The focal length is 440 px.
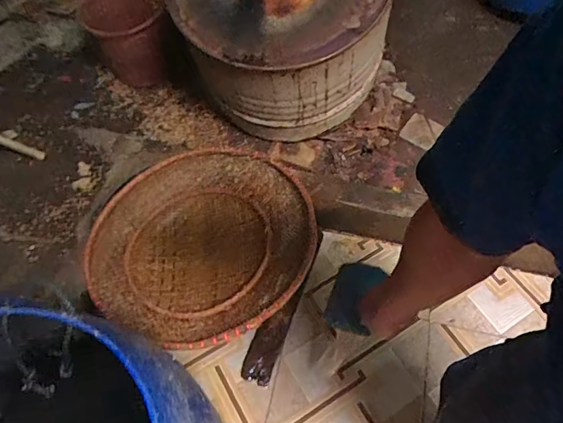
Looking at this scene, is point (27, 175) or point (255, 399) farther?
point (27, 175)

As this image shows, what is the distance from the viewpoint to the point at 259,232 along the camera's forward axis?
112.7 centimetres

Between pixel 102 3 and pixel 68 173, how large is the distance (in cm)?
64.9

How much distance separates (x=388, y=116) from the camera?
1.526 meters

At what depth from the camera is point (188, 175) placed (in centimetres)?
122.0

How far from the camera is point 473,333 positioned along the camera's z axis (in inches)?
50.37

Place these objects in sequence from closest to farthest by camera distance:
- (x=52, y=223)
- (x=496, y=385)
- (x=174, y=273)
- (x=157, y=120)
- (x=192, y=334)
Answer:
1. (x=496, y=385)
2. (x=192, y=334)
3. (x=174, y=273)
4. (x=52, y=223)
5. (x=157, y=120)

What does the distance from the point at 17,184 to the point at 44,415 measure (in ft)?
2.475

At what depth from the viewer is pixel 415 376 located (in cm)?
120.8

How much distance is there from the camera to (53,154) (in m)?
1.390

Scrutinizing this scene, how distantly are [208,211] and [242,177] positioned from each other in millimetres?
132

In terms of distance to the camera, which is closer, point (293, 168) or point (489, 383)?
point (489, 383)

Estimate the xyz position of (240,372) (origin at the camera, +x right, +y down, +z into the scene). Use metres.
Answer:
(-0.116, 0.450, 1.225)

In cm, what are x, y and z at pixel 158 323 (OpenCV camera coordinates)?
(-27.9, 25.4, 99.3)

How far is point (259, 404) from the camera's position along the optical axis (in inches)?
46.73

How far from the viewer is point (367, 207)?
1333 mm

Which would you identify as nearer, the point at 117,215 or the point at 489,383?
the point at 489,383

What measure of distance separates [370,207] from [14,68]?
1.301m

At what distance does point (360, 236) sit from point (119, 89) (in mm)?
992

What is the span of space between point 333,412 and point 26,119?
51.32 inches

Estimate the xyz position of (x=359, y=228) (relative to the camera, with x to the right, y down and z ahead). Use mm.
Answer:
(251, 53, 1400)

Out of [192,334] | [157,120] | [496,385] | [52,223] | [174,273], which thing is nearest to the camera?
[496,385]

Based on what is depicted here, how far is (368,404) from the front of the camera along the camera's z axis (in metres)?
1.190
